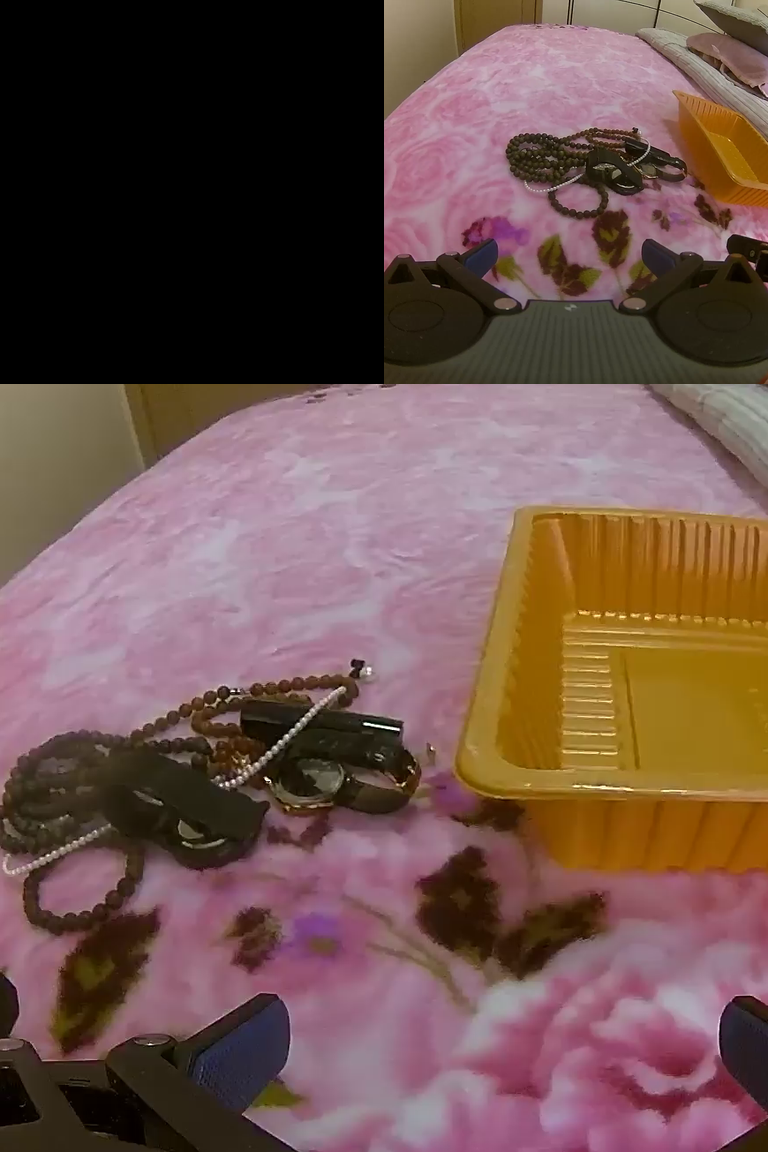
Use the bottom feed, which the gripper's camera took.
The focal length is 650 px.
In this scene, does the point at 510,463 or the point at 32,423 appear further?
the point at 32,423

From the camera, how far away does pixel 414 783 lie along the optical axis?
0.266 meters

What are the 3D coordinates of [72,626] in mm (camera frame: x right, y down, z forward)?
(-267, -123, 509)

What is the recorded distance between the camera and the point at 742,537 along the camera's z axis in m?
0.343

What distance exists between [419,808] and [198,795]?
0.095 metres

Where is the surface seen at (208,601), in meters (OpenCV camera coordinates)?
(-0.141, -0.131, 0.500)

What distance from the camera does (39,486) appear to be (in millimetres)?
1779

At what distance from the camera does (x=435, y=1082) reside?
18.1 centimetres

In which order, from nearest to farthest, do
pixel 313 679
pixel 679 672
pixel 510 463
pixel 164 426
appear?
1. pixel 679 672
2. pixel 313 679
3. pixel 510 463
4. pixel 164 426

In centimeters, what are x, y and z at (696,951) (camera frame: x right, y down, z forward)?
(10.4, 6.1, 19.9)

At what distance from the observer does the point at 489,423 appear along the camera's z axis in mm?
836

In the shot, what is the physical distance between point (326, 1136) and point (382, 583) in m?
0.392

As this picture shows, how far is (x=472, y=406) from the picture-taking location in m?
0.933

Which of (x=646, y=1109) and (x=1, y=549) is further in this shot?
(x=1, y=549)

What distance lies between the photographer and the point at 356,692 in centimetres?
35.6

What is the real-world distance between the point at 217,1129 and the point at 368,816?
0.219 meters

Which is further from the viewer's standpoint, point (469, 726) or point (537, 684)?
point (537, 684)

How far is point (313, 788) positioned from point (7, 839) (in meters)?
0.167

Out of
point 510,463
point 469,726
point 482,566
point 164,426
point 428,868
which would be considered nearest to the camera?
point 469,726

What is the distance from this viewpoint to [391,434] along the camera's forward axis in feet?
2.789

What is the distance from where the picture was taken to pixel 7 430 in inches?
61.92

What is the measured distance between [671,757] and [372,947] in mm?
163
